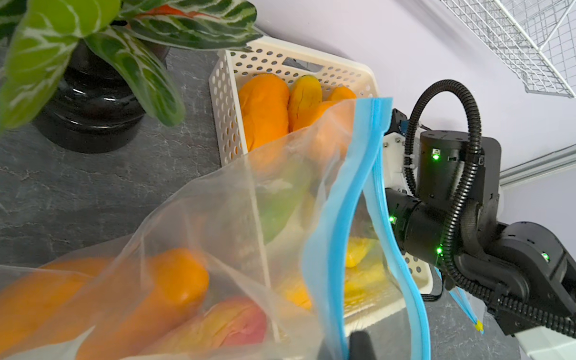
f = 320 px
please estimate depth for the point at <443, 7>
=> Depth: 18.3in.
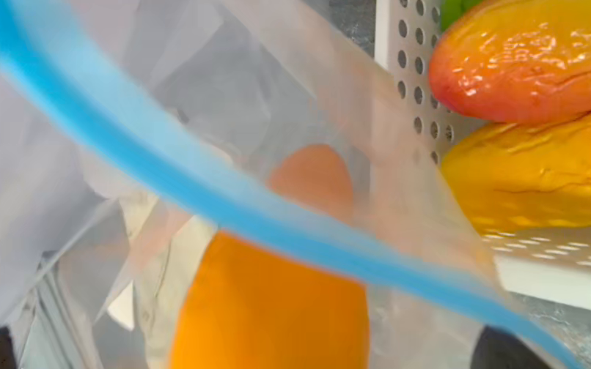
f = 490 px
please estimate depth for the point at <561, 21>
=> Depth: 7.1in.
